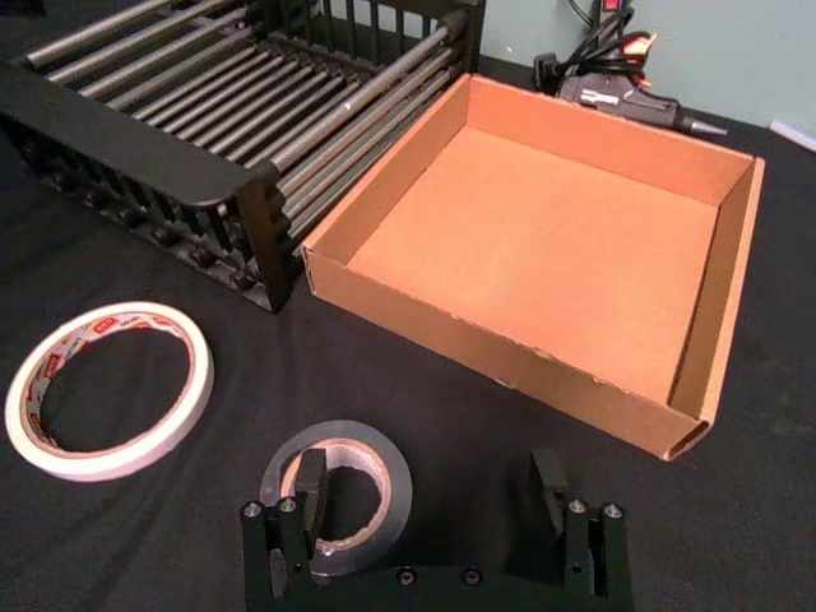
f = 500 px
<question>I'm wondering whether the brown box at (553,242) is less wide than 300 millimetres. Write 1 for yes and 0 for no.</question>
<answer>1</answer>
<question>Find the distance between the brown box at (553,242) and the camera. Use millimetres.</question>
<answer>Around 312 millimetres</answer>
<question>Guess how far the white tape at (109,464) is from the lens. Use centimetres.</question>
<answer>Around 21.6 centimetres</answer>
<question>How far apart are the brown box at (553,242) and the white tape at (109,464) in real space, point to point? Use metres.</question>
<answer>Around 0.264 metres</answer>
